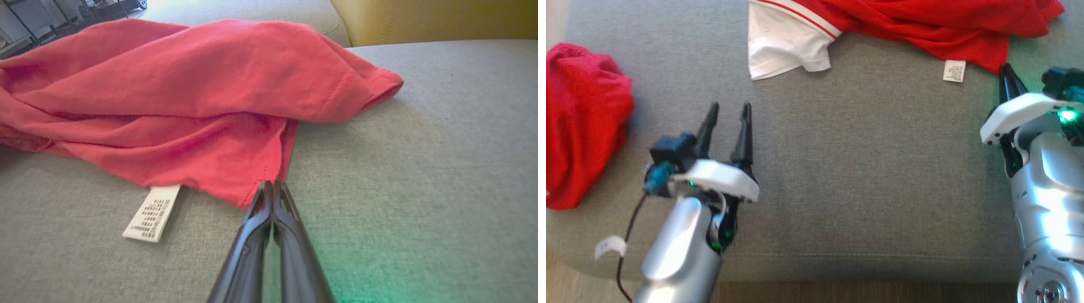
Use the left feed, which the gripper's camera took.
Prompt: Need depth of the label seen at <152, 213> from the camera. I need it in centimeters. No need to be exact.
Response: 13

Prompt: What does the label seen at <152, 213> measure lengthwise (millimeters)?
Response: 34

